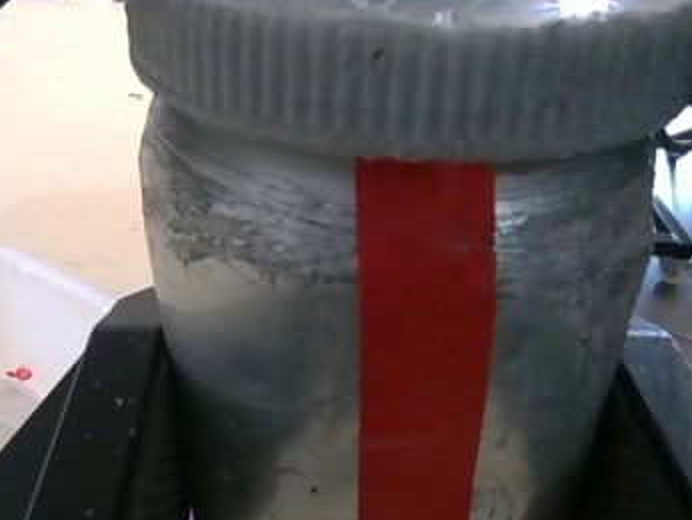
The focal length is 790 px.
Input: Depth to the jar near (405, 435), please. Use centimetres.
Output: 6.3
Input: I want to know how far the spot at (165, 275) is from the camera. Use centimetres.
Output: 6.7
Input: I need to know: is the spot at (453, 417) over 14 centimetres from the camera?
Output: Nope
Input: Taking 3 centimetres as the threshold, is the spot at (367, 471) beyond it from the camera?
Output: Yep
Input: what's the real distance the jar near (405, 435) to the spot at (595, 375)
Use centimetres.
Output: 1.7
